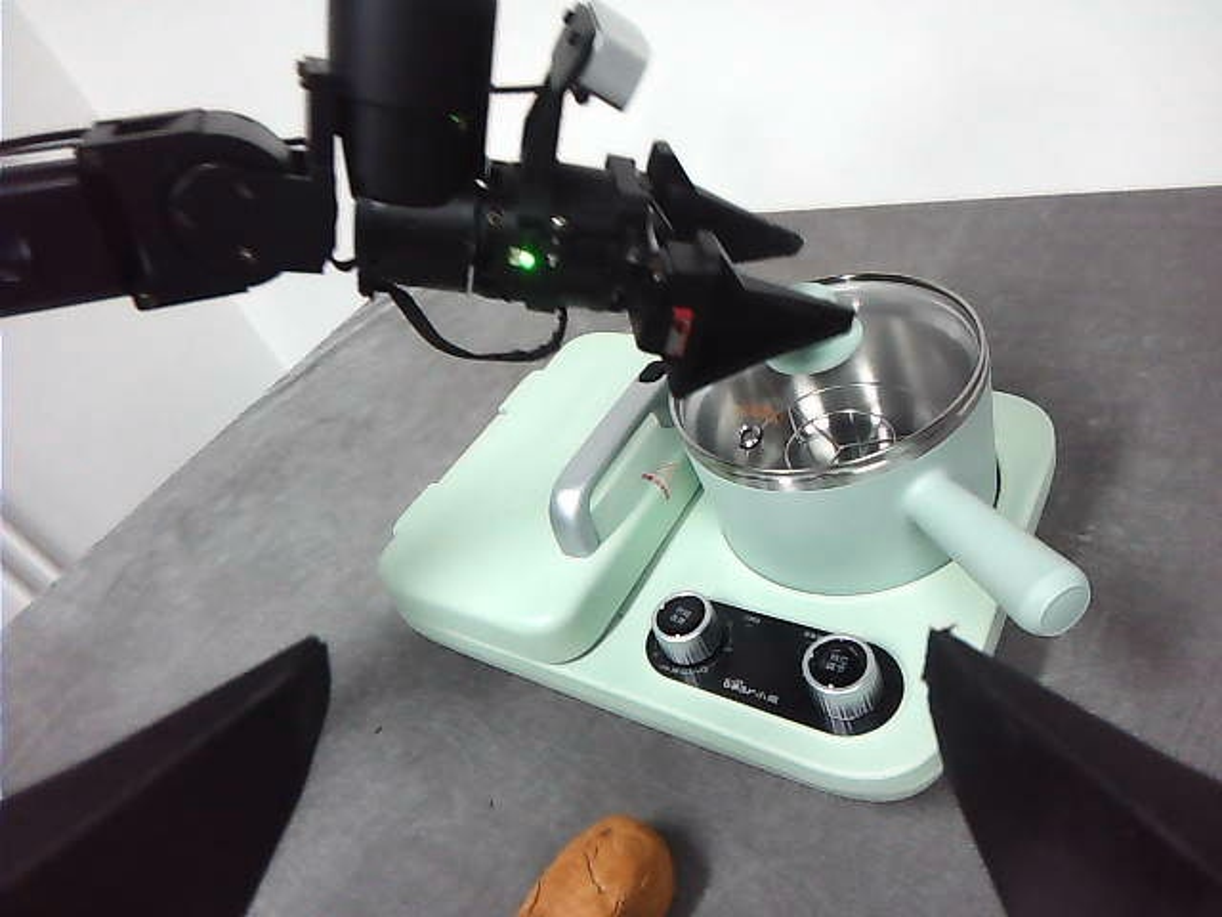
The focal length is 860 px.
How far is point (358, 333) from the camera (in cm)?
100.7
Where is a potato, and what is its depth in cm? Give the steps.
Location: (602, 870)
Edges: (548, 866), (674, 866)
Span in the image = 674 - 548 = 126 px
True span ≈ 5.9 cm
Distance = focal length × true span / span in the image = 860 × 5.9 / 126 = 40.3 cm
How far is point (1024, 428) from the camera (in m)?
0.48
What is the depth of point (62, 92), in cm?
123.3
